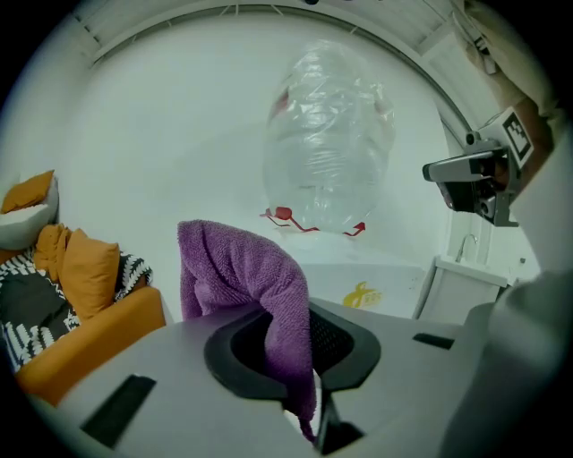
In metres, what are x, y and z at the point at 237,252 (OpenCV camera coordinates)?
(-0.032, 0.016, 0.085)

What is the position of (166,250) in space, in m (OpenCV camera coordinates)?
(-0.447, 0.078, 0.403)

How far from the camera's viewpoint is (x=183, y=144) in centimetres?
39.1

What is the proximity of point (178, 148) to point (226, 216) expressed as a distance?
352 millimetres

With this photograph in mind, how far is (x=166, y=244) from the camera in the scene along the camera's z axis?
1.321ft

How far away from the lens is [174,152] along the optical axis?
0.39 metres

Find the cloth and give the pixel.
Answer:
(247,274)

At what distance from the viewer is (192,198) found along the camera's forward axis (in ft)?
1.31

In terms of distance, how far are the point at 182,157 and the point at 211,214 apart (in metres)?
0.27

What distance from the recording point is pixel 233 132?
15.38 inches

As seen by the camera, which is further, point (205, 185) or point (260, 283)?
point (205, 185)

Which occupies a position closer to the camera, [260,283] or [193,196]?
[260,283]

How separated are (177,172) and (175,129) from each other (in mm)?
207

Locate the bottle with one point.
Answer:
(327,144)

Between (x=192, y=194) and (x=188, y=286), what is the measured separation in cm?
41.6

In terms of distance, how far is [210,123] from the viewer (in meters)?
0.39

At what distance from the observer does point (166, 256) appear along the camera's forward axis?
403mm

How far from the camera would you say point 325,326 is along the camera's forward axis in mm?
71
